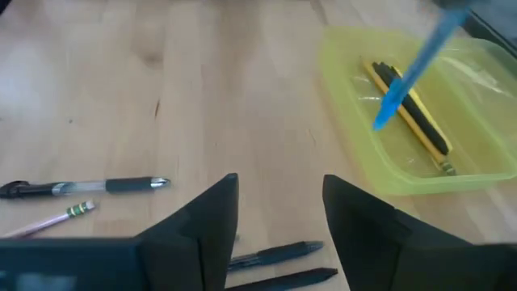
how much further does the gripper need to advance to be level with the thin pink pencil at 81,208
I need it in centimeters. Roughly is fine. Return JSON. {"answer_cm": 8}
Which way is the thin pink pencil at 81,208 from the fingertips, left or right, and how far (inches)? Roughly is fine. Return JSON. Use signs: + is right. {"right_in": -6}
